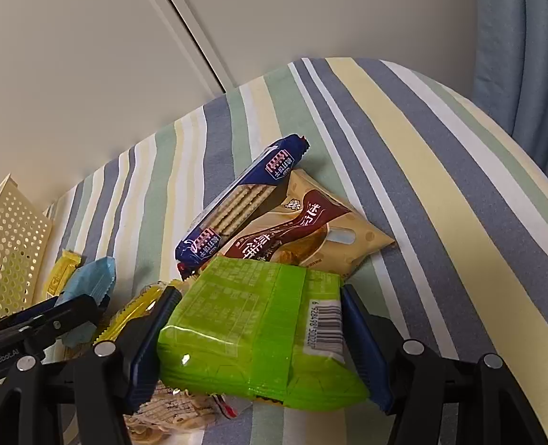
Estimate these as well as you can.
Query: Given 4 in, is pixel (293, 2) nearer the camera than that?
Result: Nope
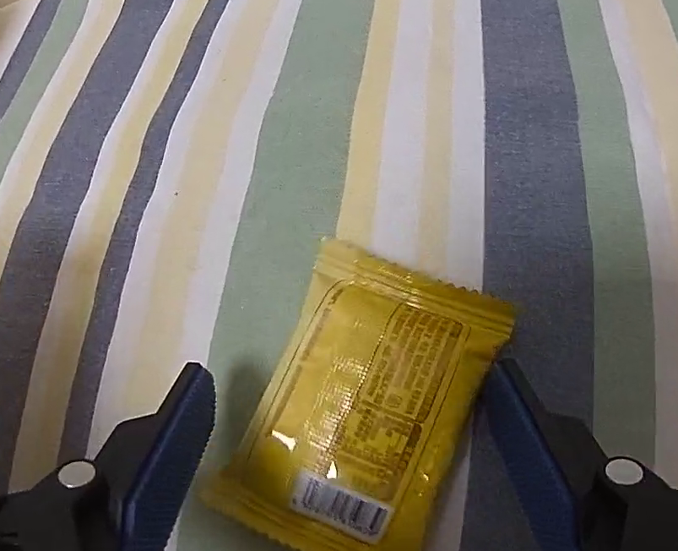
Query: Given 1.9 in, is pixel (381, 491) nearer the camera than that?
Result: Nope
